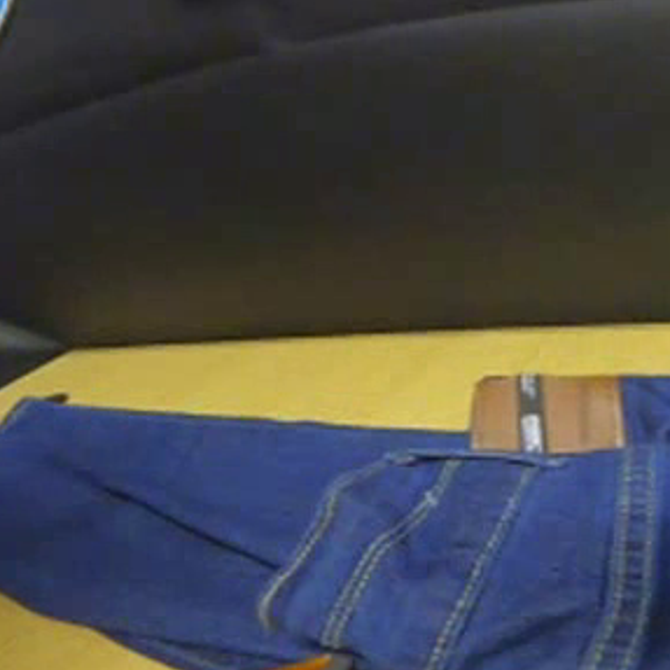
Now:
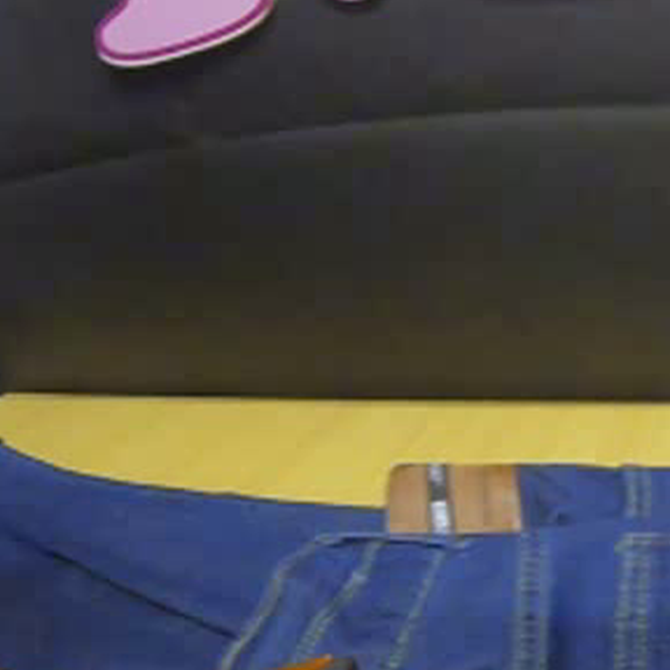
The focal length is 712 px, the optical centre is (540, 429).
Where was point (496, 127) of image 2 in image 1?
[619, 14]
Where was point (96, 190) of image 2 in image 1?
[161, 113]
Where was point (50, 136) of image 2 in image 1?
[107, 56]
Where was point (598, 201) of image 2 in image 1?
out of view
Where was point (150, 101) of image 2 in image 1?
[220, 9]
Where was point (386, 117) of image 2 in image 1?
[493, 8]
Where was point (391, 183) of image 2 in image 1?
[501, 79]
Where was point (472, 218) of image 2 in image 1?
[596, 114]
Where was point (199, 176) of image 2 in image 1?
[279, 86]
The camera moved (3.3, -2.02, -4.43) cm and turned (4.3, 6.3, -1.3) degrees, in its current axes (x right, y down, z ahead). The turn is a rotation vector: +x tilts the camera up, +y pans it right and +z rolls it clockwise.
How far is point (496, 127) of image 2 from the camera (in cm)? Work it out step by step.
In image 1: (619, 14)
Lens distortion: too large to triangulate
Depth by eye ≈ 33.1 cm
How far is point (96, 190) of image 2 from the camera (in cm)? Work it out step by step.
In image 1: (161, 113)
Lens distortion: too large to triangulate
Depth by eye ≈ 38.6 cm
